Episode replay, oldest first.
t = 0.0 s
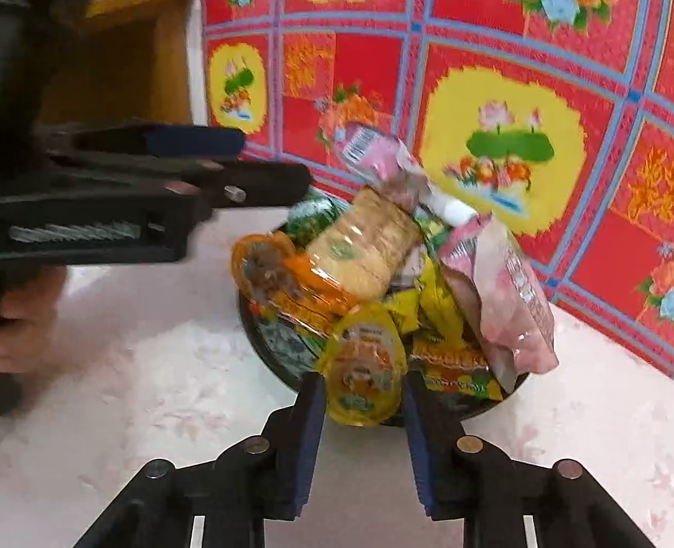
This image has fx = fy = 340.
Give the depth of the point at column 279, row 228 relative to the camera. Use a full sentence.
The estimated depth of the point at column 279, row 228 from the camera is 0.203 meters.
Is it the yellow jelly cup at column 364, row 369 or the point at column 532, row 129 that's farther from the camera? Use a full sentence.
For the yellow jelly cup at column 364, row 369 versus the point at column 532, row 129, the deeper object is the point at column 532, row 129.
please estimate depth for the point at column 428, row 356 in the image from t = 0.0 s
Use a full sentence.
Relative to the camera, the point at column 428, row 356 in the image from t = 0.0 s sits at a depth of 0.137 meters.
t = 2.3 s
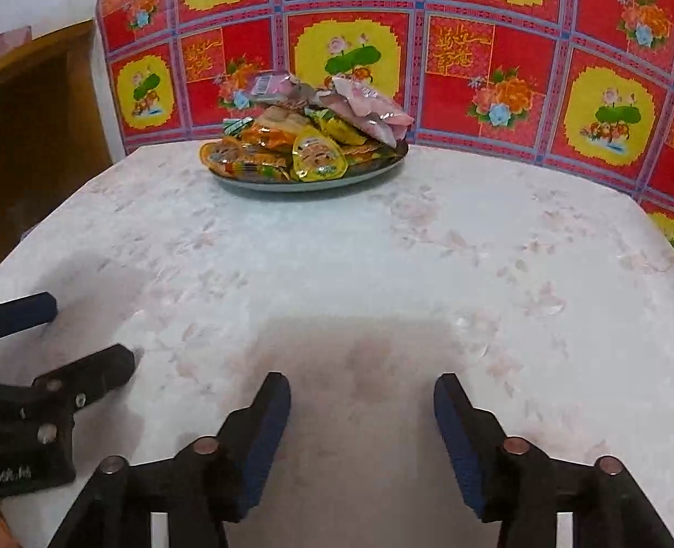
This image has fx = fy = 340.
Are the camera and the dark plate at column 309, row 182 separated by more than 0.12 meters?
yes
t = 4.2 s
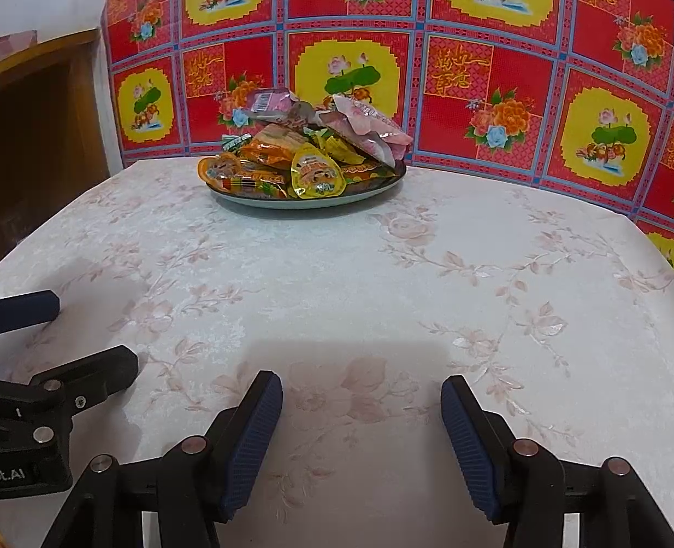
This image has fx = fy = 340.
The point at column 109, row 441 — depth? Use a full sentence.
From the viewpoint of this photo, the point at column 109, row 441 is 0.101 meters away.
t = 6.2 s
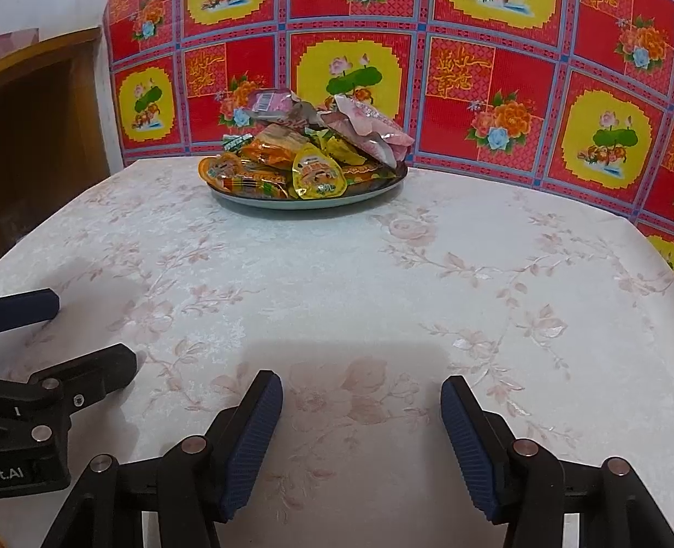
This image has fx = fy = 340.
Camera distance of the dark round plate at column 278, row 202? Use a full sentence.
Seen from the camera, the dark round plate at column 278, row 202 lies at a depth of 0.220 meters.
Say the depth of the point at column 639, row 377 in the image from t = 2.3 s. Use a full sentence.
The z-distance from the camera to the point at column 639, row 377 in the image from t = 2.3 s is 0.109 meters.
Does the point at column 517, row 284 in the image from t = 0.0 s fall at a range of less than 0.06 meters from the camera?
no
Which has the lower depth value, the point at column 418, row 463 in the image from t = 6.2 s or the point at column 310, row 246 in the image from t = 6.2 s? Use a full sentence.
Between the point at column 310, row 246 in the image from t = 6.2 s and the point at column 418, row 463 in the image from t = 6.2 s, the nearer to the camera turns out to be the point at column 418, row 463 in the image from t = 6.2 s.
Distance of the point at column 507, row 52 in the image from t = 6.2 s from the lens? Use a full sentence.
The estimated depth of the point at column 507, row 52 in the image from t = 6.2 s from the camera is 0.246 meters.
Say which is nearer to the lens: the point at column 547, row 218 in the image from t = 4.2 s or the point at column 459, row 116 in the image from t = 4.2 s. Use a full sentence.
From the camera's viewpoint, the closer of the point at column 547, row 218 in the image from t = 4.2 s and the point at column 459, row 116 in the image from t = 4.2 s is the point at column 547, row 218 in the image from t = 4.2 s.
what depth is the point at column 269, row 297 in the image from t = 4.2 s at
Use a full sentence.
The point at column 269, row 297 in the image from t = 4.2 s is at a depth of 0.170 meters.
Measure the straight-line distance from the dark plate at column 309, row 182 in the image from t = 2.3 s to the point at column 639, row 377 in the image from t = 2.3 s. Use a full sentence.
The dark plate at column 309, row 182 in the image from t = 2.3 s and the point at column 639, row 377 in the image from t = 2.3 s sit about 0.229 meters from each other.
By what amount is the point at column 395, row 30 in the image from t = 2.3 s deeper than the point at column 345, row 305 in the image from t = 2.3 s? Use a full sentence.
Depth-wise, the point at column 395, row 30 in the image from t = 2.3 s exceeds the point at column 345, row 305 in the image from t = 2.3 s by 0.106 meters.
